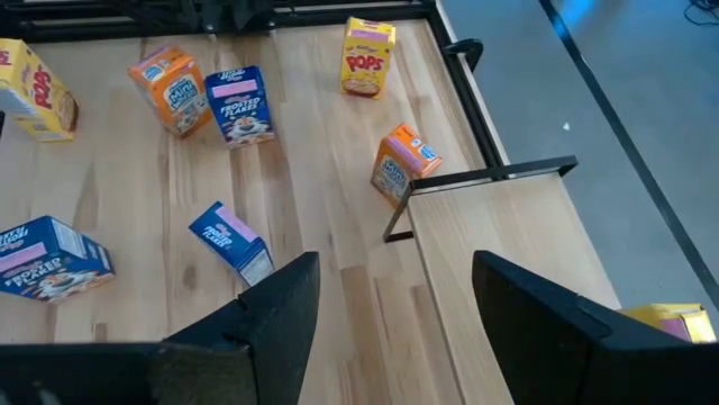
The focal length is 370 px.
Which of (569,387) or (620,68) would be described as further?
(620,68)

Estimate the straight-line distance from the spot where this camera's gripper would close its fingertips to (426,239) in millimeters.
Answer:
286

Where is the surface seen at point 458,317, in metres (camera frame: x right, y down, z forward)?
(0.091, 0.113, 0.359)

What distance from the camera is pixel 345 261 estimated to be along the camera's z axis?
1.704 feet

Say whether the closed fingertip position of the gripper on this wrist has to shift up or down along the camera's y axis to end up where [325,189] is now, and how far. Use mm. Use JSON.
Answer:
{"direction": "up", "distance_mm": 40}

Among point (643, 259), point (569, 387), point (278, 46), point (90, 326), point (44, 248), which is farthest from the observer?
point (643, 259)

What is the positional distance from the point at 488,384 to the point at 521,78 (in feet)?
6.289

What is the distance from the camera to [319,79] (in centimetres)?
64.7

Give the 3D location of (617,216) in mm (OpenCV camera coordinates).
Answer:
(1124, 59, 1622)

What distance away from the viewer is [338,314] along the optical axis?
48.9 centimetres

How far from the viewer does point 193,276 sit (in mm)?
485

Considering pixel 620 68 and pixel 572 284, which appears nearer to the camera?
pixel 572 284

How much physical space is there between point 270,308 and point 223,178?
0.521 m

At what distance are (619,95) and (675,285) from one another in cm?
102.8

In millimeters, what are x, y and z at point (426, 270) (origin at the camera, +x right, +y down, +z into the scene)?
(62, 70, 379)

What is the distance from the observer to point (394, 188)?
0.522m

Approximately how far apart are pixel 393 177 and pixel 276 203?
0.586 feet

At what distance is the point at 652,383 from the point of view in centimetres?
4.7

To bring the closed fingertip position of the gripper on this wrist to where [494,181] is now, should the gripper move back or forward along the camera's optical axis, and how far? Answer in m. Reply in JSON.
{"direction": "forward", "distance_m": 0.319}

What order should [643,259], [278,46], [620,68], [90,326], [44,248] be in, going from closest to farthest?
[44,248]
[90,326]
[278,46]
[643,259]
[620,68]

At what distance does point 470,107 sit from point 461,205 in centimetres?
30.5

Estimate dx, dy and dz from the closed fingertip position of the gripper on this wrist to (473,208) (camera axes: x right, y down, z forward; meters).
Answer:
(0.109, -0.013, 0.300)

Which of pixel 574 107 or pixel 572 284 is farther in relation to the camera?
pixel 574 107

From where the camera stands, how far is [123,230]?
0.498m

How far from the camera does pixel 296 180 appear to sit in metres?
0.561

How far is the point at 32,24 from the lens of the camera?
599mm

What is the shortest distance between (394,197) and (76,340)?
443 mm
